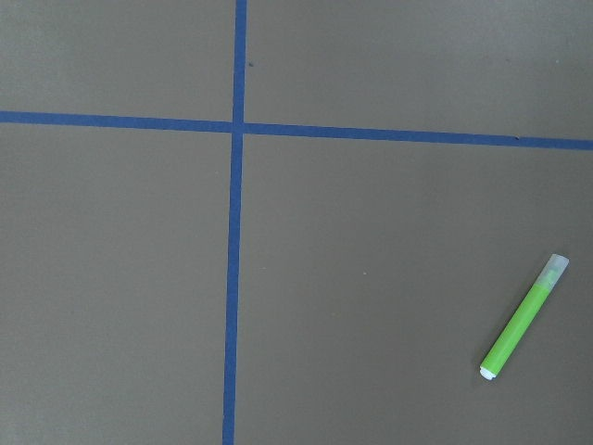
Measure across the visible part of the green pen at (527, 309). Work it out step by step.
Physical size ~ 13.5 cm
Edges: (483, 377), (562, 256)
Apparent size = sqrt((562 - 483)**2 + (377 - 256)**2) = 145 px
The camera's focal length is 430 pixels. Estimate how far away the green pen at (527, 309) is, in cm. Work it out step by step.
Distance = focal length * physical size / apparent size = 430 * 13.5 / 145 = 40.0 cm
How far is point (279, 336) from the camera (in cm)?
38.6
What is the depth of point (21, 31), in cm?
37.5
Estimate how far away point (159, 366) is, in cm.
37.5
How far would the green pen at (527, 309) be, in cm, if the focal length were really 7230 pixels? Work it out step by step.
Distance = focal length * physical size / apparent size = 7230 * 13.5 / 145 = 673.1 cm
